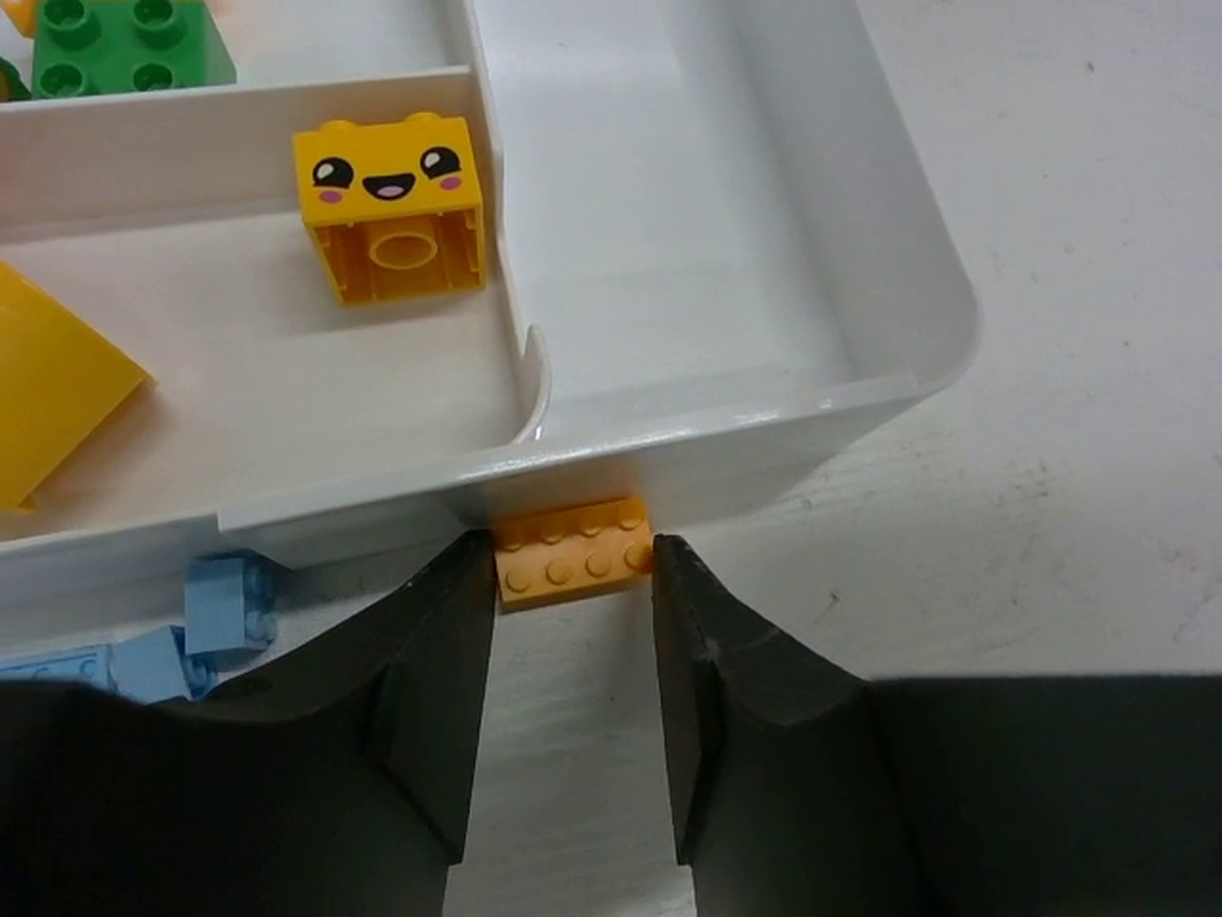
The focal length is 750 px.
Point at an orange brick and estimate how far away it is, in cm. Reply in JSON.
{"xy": [579, 553], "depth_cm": 14.5}
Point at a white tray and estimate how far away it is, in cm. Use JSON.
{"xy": [728, 287], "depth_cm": 17.6}
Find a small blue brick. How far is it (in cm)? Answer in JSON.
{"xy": [149, 669], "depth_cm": 12.6}
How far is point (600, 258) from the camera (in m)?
0.173
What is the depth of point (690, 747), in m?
0.094
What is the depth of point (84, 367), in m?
0.122
